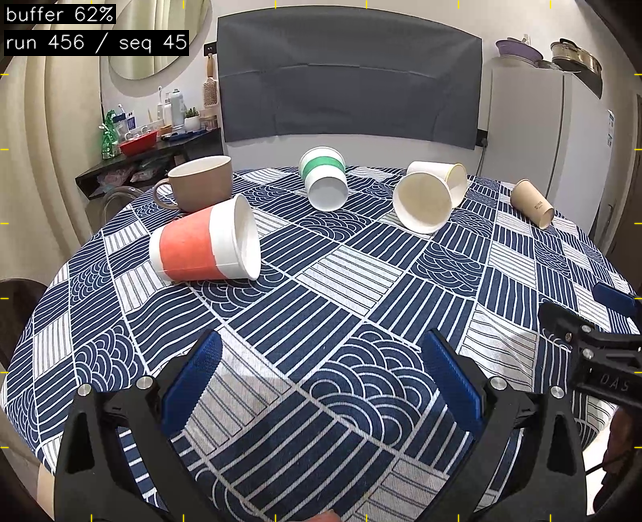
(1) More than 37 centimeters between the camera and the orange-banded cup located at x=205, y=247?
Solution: No
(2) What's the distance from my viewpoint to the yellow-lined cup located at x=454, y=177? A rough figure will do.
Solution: Around 33 centimeters.
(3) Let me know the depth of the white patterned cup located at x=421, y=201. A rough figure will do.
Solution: Somewhere near 28 centimeters.
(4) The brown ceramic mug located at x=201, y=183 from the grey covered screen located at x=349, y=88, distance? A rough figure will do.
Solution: Just about 83 centimeters.
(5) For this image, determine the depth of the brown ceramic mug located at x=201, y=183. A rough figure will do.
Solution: Depth: 29 centimeters.
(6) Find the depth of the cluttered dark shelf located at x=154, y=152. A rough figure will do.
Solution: It's about 68 centimeters away.
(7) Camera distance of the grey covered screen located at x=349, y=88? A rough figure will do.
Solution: It's roughly 81 centimeters from the lens.
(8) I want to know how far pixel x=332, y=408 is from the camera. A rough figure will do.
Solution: Close to 13 centimeters.
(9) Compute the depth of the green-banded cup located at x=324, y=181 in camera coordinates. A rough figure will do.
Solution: Depth: 30 centimeters.
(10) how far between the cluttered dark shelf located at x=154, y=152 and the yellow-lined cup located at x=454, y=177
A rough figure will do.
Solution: 91 centimeters
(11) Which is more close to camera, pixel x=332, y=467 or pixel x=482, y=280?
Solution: Pixel x=332, y=467 is closest.
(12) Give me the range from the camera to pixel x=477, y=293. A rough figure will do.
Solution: Estimated at 20 centimeters.
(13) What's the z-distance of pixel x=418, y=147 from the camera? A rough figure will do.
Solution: It's about 96 centimeters away.
